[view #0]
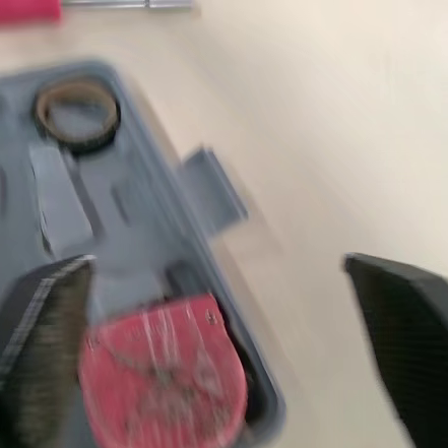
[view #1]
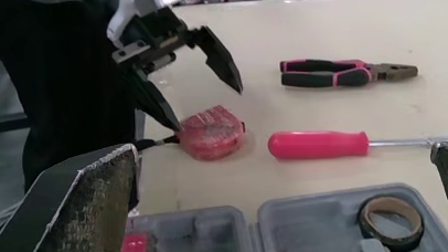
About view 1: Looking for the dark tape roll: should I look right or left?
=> right
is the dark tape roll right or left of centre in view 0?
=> left
